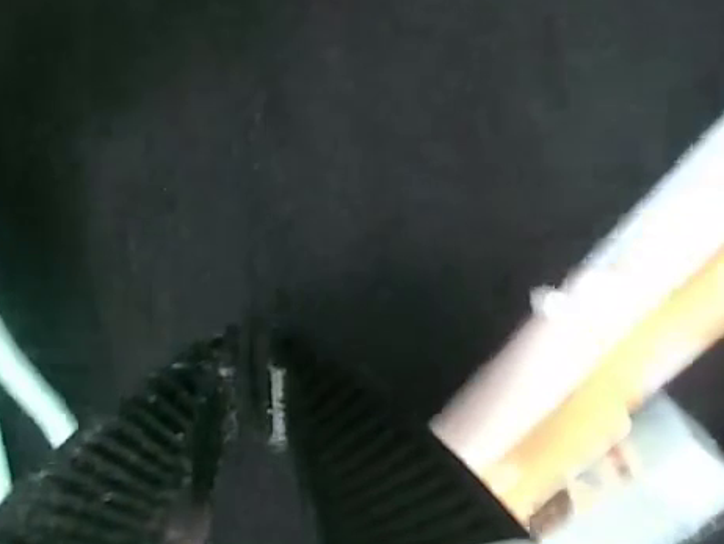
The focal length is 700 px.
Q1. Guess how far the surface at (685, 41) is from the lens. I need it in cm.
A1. 10.5

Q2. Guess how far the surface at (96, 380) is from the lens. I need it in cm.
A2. 13.2

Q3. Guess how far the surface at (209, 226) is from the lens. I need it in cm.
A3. 11.8

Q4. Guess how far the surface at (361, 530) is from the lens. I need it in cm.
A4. 8.8

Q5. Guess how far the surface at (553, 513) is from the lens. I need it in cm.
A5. 13.6

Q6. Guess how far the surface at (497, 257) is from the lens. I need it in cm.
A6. 12.0

